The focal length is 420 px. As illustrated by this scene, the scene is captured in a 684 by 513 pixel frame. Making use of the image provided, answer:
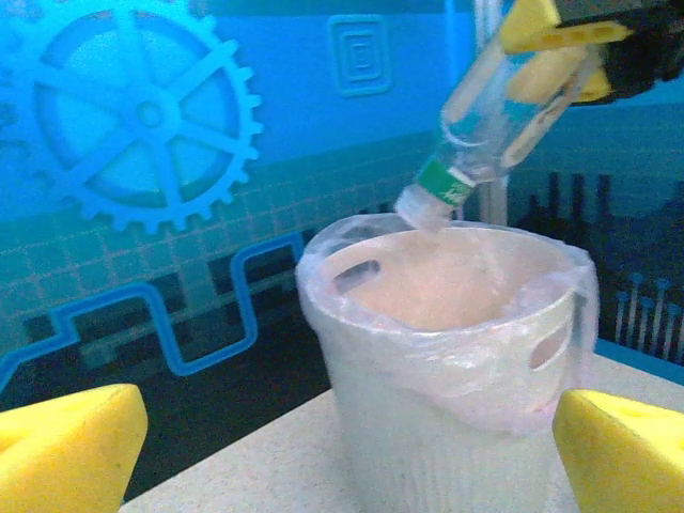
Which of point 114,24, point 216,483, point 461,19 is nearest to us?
point 114,24

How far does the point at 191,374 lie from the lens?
1.926ft

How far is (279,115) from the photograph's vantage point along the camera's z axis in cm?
59.1

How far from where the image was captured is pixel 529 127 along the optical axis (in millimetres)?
273

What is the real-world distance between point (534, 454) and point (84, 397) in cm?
40.5

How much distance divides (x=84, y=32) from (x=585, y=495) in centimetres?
56.8

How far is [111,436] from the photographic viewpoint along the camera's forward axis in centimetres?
8.2

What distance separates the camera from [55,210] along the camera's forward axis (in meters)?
0.462

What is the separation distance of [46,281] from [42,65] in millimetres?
233

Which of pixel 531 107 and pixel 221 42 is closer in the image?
pixel 531 107

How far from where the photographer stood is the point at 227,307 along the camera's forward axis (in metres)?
0.600

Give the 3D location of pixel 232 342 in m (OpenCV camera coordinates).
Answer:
(-0.162, 0.128, 0.615)

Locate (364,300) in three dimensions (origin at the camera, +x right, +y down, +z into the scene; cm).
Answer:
(3.0, 5.8, 53.9)

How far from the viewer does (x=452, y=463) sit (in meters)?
0.359

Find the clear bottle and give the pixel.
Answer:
(486,118)

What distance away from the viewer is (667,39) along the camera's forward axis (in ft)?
0.753

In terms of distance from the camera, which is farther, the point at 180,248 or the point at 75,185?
the point at 180,248

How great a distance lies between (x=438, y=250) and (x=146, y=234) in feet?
1.222
